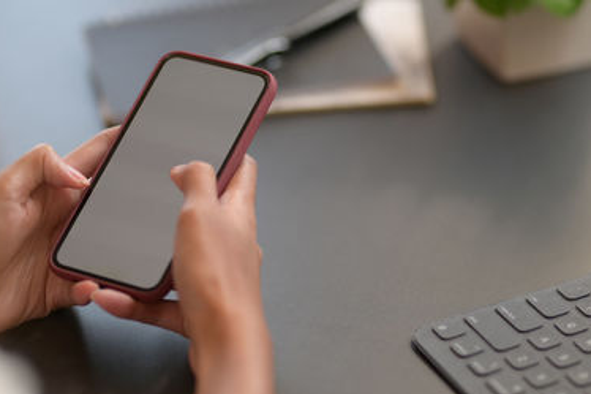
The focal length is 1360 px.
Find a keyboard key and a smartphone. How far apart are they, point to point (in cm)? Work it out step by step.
Keyboard key: pixel (493, 329), depth ≈ 70.4 cm
Smartphone: pixel (143, 170), depth ≈ 73.9 cm
Gap in the image plane ≈ 20.4 cm
Depth gap = 73.9 - 70.4 = 3.5 cm
Straight-line distance = √(gap in the image plane² + depth gap²) = √(20.4² + 3.5²) = 20.7 cm
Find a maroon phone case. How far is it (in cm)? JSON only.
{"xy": [220, 182], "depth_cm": 71.6}
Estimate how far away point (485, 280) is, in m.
0.76
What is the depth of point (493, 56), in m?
0.92
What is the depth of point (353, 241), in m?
0.79
